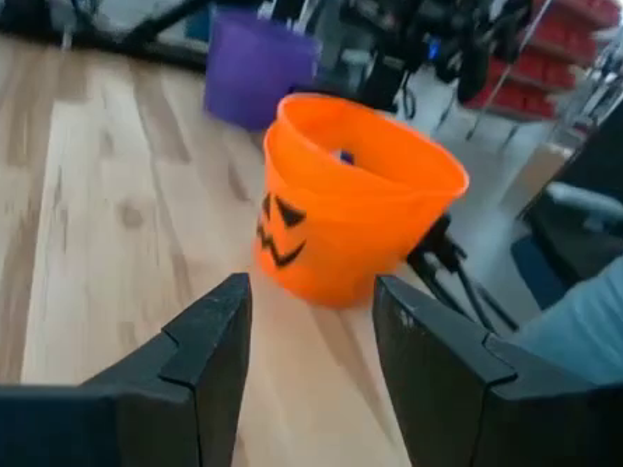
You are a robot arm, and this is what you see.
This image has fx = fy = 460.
Depth to the orange basket at (x=349, y=214), please.
Options: 121 millimetres | 284 millimetres | 185 millimetres
Answer: 284 millimetres
How far does the camera sit from the purple basket at (x=262, y=56)?
Options: 3877 millimetres | 1020 millimetres | 523 millimetres | 1988 millimetres
Answer: 523 millimetres
Please work out how wide the orange basket at (x=349, y=214) is.
Options: 115 millimetres | 291 millimetres | 183 millimetres
Answer: 115 millimetres
Is the width of the purple basket at (x=262, y=56) above 260 millimetres?
Options: Yes | No
Answer: No
